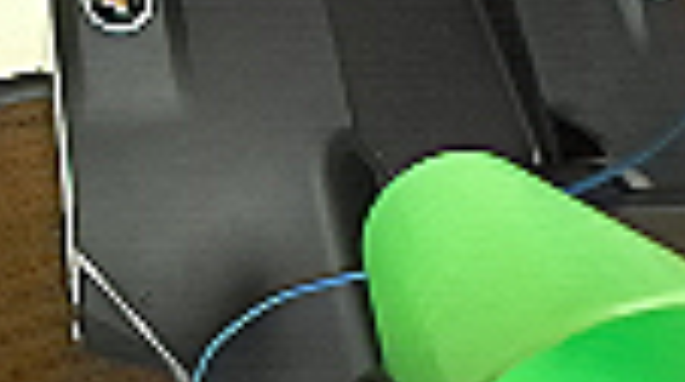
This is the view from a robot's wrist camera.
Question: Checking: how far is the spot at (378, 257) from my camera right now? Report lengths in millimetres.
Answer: Looks like 169 mm.

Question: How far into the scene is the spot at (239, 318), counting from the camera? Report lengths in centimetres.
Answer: Estimated at 37 cm.

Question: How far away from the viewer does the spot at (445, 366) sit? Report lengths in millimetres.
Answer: Somewhere near 115 mm.

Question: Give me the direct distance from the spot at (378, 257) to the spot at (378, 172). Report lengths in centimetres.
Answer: Somewhere around 26 cm.

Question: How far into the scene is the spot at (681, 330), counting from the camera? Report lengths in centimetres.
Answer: Looks like 14 cm.

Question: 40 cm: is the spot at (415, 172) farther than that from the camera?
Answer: Nope.

